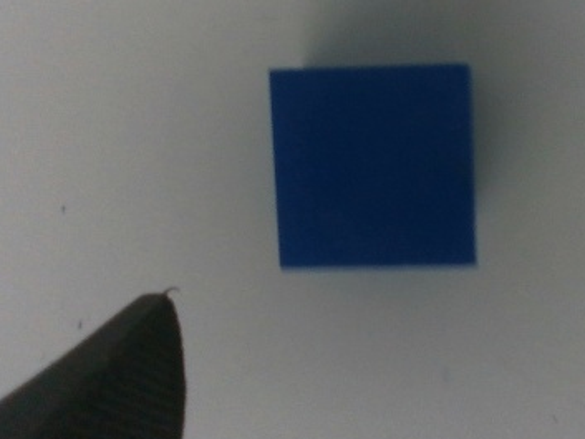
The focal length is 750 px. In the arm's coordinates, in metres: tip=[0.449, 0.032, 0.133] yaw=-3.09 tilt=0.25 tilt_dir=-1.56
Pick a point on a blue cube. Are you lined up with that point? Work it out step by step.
Blue cube: at (372, 166)
Where the gripper would land: (399, 246)
Offset right in the picture: about -0.006 m
Offset up in the picture: about 0.020 m
Picture right, in the arm's axes = (cos(yaw), sin(yaw)) = (cos(-3.09), sin(-3.09)) = (-0.999, -0.052)
Picture up, in the arm's axes = (-sin(yaw), cos(yaw)) = (0.052, -0.999)
Move = offset right * picture right + offset up * picture up = -0.006 * (-0.999, -0.052) + 0.020 * (0.052, -0.999) = (0.007, -0.020) m
Goal = tip + move = (0.449, 0.032) + (0.007, -0.020) = (0.456, 0.012) m
Distance to move = sqrt(0.007^2 + (-0.020)^2) = 0.021 m
Lined up (within 0.02 m)? 0.021 >= 0.02, so no
